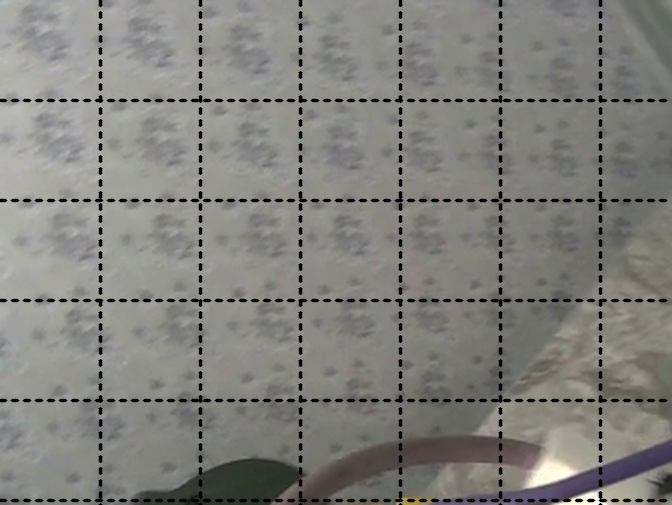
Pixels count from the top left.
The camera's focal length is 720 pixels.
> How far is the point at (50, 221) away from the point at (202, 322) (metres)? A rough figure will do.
0.16 m.
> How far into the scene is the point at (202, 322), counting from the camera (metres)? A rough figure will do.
0.70 m.
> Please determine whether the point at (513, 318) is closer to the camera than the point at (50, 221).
No.
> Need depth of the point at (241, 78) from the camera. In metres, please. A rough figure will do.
0.68 m.
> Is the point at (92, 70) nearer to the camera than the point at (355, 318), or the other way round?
The point at (92, 70).
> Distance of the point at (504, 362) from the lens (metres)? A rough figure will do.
0.81 m.
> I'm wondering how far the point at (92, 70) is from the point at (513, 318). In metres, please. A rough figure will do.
0.50 m.
